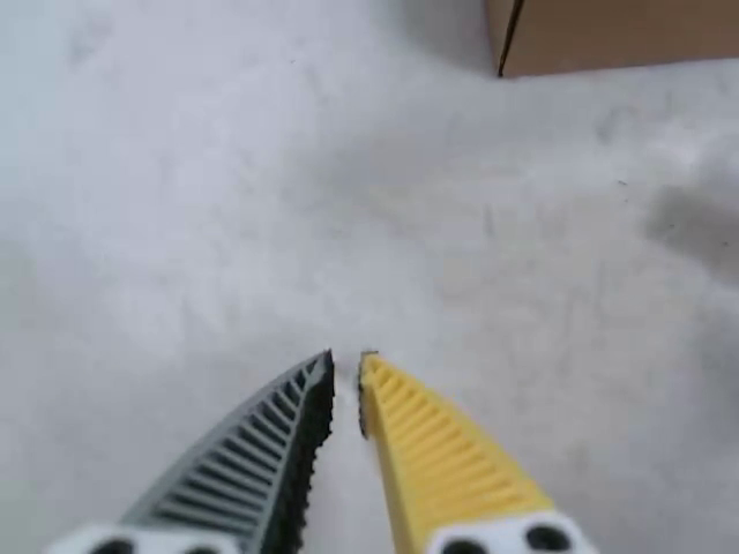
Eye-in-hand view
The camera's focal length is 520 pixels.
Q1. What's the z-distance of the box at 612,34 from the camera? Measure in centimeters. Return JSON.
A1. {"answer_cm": 17.3}

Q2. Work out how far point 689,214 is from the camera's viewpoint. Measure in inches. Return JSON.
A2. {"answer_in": 6.6}

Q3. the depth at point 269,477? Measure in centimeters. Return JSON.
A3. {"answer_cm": 9.0}

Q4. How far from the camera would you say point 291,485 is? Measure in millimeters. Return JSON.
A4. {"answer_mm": 92}

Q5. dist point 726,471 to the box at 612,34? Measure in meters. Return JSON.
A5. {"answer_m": 0.139}

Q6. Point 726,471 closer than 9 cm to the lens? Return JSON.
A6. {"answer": false}

